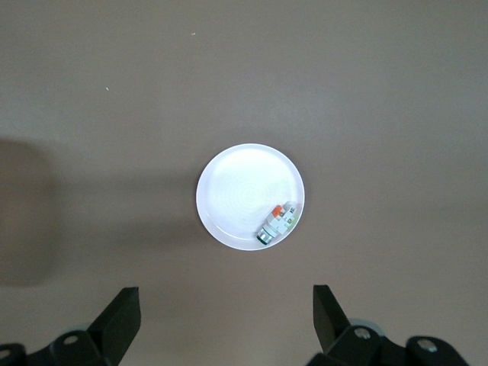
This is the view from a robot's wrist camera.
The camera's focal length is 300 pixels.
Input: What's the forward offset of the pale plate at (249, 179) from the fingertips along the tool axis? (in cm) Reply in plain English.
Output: About 35.2 cm along the axis.
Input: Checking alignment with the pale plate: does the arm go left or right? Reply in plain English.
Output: That's right.
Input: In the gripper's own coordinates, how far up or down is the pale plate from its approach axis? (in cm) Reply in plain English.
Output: 2.7 cm up in the wrist view.
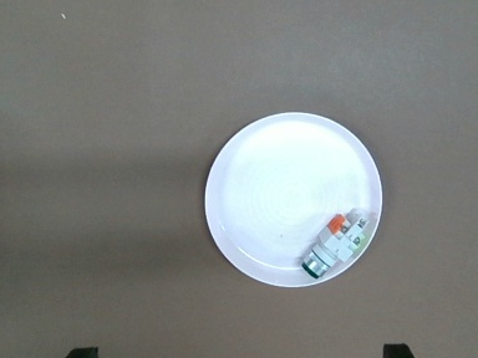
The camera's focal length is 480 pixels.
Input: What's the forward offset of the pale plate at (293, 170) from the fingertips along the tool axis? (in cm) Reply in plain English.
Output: About 35.0 cm along the axis.
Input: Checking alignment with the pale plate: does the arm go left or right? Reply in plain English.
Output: That's right.
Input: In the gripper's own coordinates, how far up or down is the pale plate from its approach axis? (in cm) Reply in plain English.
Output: 2.9 cm up in the wrist view.
